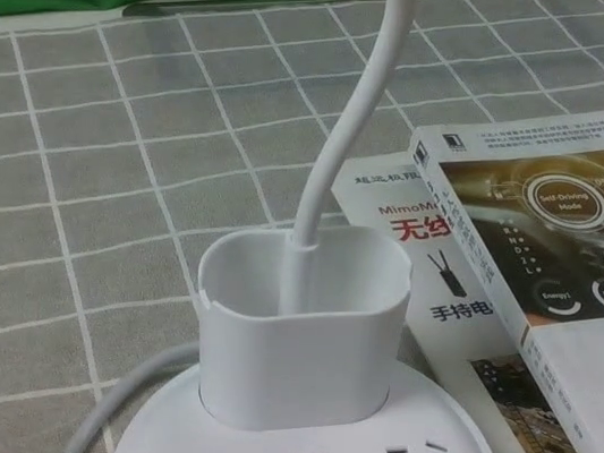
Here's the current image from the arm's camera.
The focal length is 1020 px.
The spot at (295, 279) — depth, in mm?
341
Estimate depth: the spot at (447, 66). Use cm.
58.2
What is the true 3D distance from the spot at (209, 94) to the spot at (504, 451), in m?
0.264
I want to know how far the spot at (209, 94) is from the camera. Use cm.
55.0
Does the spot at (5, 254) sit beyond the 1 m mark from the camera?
No.
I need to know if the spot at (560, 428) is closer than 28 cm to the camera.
No.
